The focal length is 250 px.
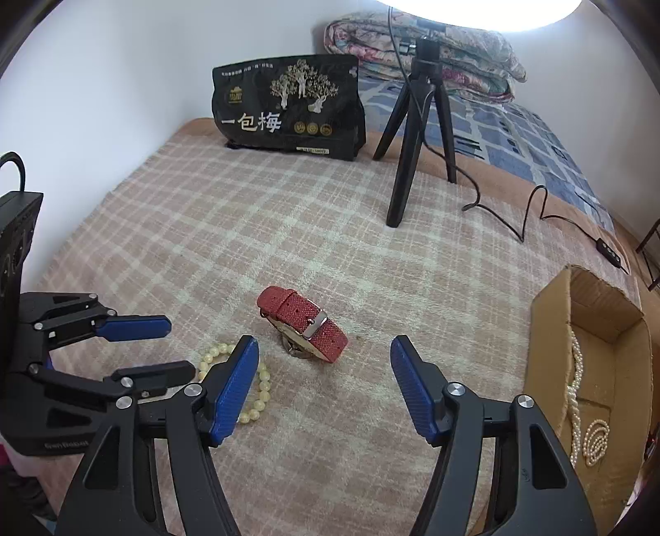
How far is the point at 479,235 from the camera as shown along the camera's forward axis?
0.23 m

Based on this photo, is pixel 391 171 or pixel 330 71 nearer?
pixel 330 71

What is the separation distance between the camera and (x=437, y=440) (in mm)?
60

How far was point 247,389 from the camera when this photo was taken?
0.314 feet

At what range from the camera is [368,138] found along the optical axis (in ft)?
1.16

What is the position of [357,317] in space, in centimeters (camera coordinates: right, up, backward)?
(2.4, -3.3, -18.7)

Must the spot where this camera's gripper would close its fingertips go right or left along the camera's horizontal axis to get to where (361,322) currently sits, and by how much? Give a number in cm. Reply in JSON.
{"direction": "right", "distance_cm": 2.6}

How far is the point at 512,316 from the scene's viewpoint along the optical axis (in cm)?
17.7

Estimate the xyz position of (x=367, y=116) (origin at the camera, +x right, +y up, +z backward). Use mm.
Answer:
(85, 313, -430)

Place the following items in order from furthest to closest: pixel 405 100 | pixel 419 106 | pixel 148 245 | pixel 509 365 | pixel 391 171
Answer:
1. pixel 391 171
2. pixel 148 245
3. pixel 405 100
4. pixel 419 106
5. pixel 509 365

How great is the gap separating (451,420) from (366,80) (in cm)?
95.1

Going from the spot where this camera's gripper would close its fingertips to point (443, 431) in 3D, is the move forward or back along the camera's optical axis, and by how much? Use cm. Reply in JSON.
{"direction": "back", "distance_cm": 6.9}

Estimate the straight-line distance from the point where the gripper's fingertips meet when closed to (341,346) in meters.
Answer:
0.02

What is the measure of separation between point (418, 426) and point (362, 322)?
0.11 m

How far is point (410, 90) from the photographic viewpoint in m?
0.18

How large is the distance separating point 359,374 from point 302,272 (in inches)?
3.74

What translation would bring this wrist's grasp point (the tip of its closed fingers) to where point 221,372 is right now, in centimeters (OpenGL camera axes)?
(-4.0, -0.1, 4.3)

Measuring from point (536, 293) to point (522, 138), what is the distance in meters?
0.59

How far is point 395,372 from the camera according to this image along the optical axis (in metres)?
0.11

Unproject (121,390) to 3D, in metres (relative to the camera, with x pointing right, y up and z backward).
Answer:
(-0.098, -0.056, -0.083)

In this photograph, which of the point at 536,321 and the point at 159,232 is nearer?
the point at 536,321

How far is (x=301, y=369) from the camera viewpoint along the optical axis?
167 millimetres

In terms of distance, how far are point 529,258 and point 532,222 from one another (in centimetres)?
7.4

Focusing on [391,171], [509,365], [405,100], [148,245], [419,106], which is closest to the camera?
[509,365]

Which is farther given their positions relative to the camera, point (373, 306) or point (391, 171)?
point (391, 171)

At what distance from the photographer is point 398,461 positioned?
0.12m

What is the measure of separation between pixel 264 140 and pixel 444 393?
1.204 ft
